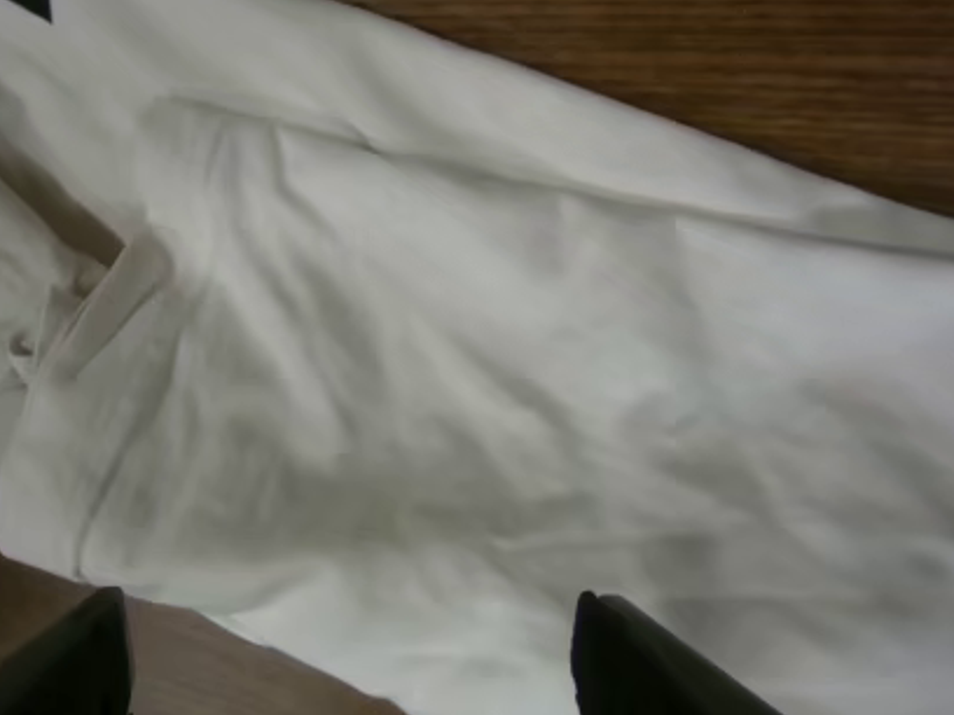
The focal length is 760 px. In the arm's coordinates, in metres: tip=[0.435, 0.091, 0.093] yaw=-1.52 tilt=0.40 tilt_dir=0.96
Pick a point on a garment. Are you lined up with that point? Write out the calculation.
Garment: at (567, 375)
Where the gripper would land: (499, 414)
Error right in the picture ≈ 0.017 m
Error up in the picture ≈ 0.012 m
Picture right, in the arm's axes = (cos(yaw), sin(yaw)) = (cos(-1.52), sin(-1.52)) = (0.051, -0.999)
Picture up, in the arm's axes = (-sin(yaw), cos(yaw)) = (0.999, 0.051)
Move = error right × picture right + error up × picture up = 0.017 × (0.051, -0.999) + 0.012 × (0.999, 0.051) = (0.013, -0.016) m
New position = tip + move = (0.435, 0.091) + (0.013, -0.016) = (0.448, 0.075) m
Length of the move = √(0.013² + (-0.016)²) = 0.021 m
Lined up (within 0.02 m)? 0.021 ≥ 0.02, so no
